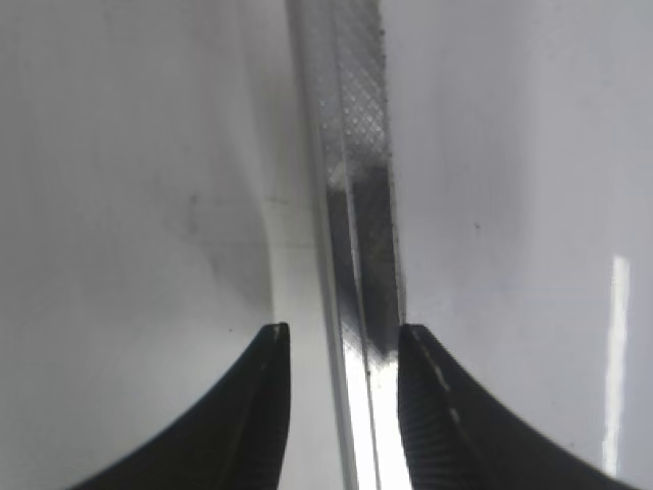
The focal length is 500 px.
**In the wrist view, how should the gripper be shifted to sit in line with the frame rail at column 357, row 153? Give it in metres.**
0.005 m to the right; 0.046 m up

**In the approach direction, what's the distance between the fingertips and the frame rail at column 357, row 153? Give it in metres.**
0.018 m

